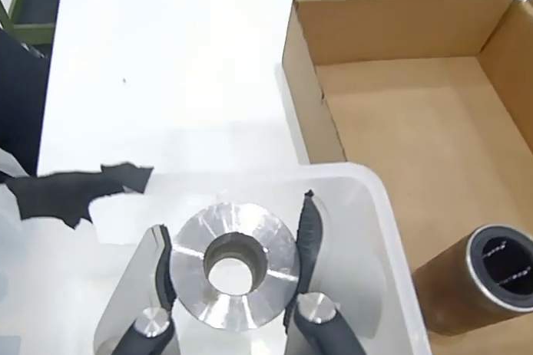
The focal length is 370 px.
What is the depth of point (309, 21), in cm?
30.2
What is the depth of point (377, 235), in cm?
17.5
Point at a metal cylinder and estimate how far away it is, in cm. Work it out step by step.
Position in the image: (486, 297)
Edge pixels: (470, 234), (496, 321)
Apparent span = √((496 − 470)² + (321 − 234)²) = 91 px
Physical span ≈ 4.9 cm
Distance = focal length × physical span ÷ apparent span = 370 × 4.9 ÷ 91 = 19.9 cm
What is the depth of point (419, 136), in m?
0.31
